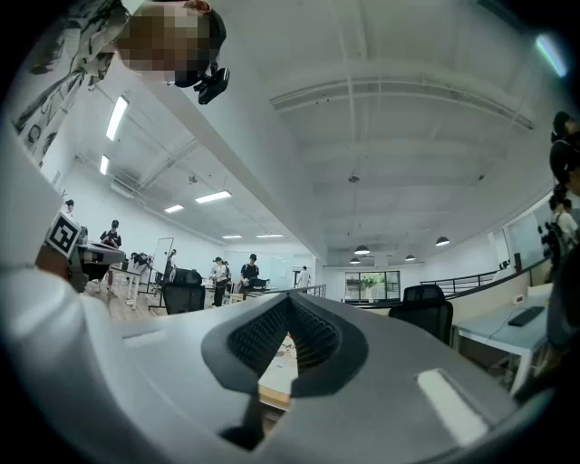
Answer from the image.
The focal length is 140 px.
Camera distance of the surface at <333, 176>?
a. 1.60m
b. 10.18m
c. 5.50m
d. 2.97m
d.
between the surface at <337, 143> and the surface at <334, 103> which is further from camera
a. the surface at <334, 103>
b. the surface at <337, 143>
b.
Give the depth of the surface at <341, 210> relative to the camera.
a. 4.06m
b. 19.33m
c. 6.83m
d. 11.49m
a.
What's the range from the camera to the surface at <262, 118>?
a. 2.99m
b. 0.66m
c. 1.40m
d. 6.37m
c.
